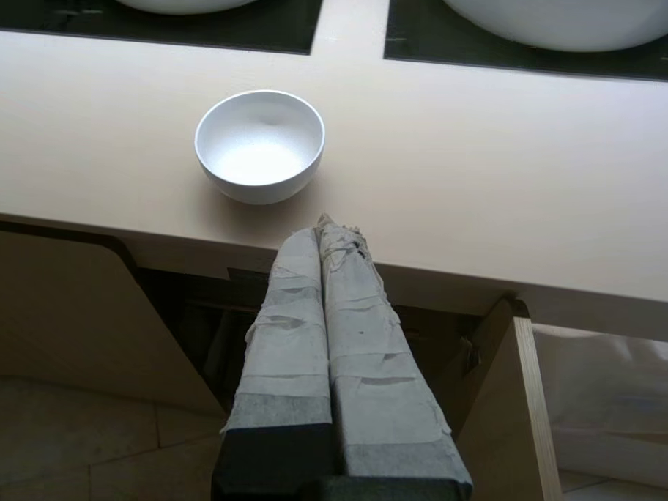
Query: Can I get the width of the dish located at x=260, y=145 (inches)? Number only.
Result: 4.5
Query: camera to the dish located at x=260, y=145 distance pls
[inches] Number only.
Result: 18.1
